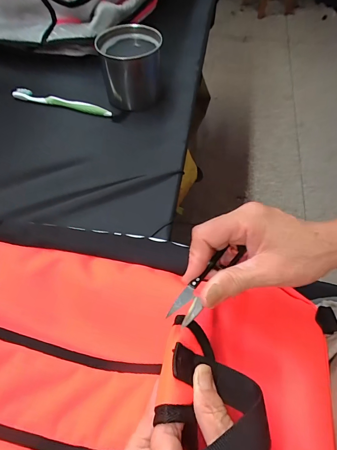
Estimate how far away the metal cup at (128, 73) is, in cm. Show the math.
Edge pixels: (128, 23), (128, 111)
Actual size across the view ≈ 14.8 cm
Size in pixels = 111 − 23 = 88 px
Focal length ≈ 300 px
Distance = focal length × actual size ÷ size in pixels = 300 × 14.8 ÷ 88 = 50.5 cm
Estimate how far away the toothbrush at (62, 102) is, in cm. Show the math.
Edge pixels: (12, 91), (112, 114)
Actual size across the view ≈ 17.9 cm
Size in pixels = √((112 − 12)² + (114 − 91)²) = 103 px
Distance = focal length × actual size ÷ size in pixels = 300 × 17.9 ÷ 103 = 52.1 cm
